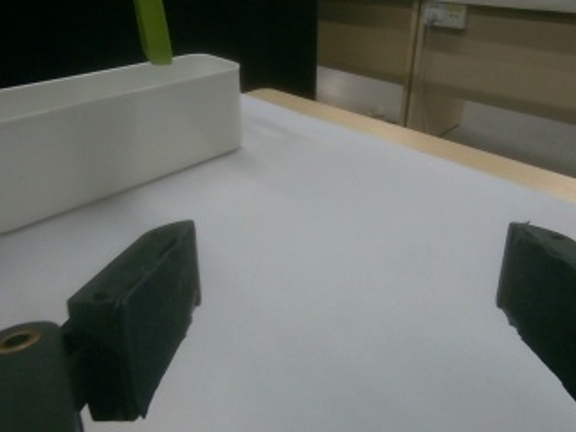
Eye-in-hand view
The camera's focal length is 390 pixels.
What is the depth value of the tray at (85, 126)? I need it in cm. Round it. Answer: approx. 35 cm
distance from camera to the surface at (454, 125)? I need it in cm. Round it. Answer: approx. 226 cm
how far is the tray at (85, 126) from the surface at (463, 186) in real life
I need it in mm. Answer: approx. 356 mm
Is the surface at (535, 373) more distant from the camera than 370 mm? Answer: no
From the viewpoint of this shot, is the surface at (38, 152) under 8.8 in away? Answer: no
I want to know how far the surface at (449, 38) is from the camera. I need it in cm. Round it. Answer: approx. 158 cm
